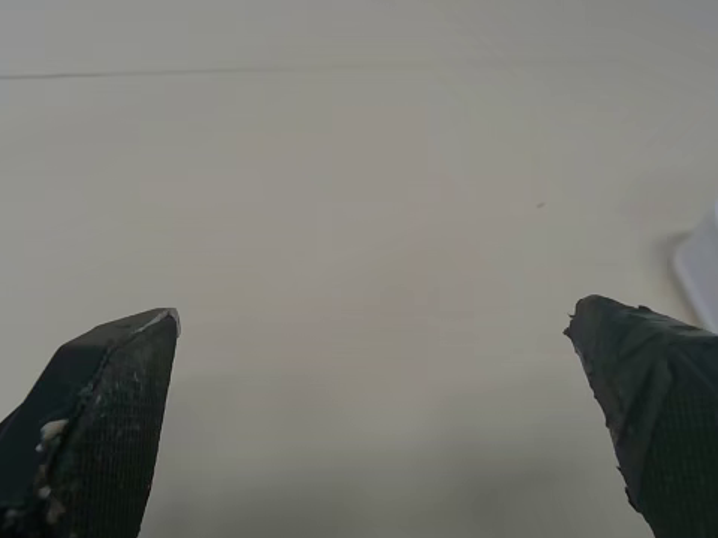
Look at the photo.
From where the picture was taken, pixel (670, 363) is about 7.5 cm away.
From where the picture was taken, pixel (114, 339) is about 7.5 cm away.
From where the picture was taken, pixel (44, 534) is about 5.6 cm away.
